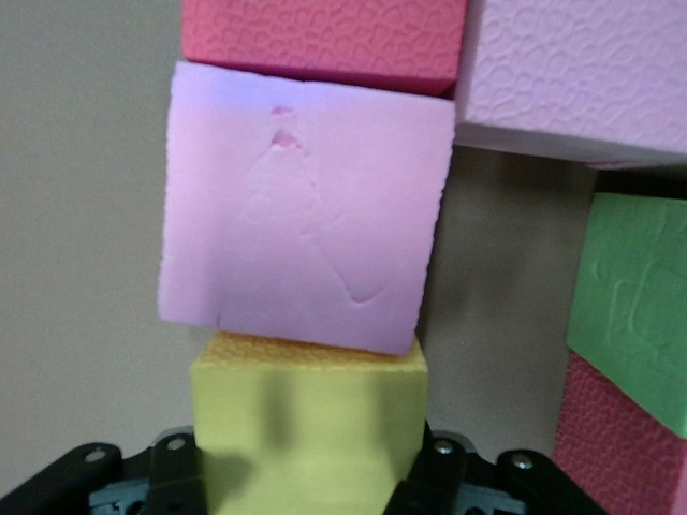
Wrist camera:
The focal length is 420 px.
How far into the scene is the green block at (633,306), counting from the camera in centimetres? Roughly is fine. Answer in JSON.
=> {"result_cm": 13}
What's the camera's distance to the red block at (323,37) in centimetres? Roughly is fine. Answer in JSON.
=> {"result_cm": 9}
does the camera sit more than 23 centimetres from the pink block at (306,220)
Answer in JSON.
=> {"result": false}
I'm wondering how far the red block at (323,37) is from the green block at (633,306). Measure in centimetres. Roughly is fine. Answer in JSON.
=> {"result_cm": 12}
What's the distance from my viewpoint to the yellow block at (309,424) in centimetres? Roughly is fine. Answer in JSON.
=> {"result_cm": 11}
